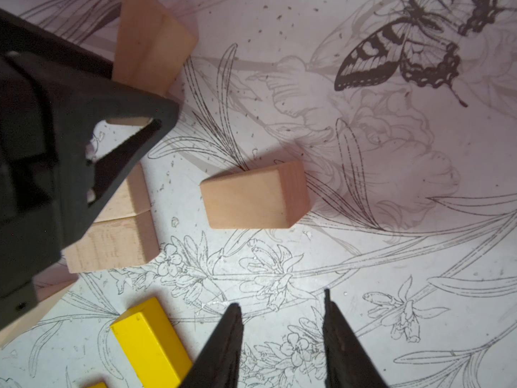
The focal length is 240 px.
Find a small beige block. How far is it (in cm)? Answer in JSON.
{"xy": [257, 198], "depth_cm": 12.8}
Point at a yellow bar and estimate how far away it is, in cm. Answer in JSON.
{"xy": [143, 331], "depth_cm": 15.7}
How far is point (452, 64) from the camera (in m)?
0.122
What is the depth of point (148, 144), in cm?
12.8
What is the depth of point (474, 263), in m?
0.134
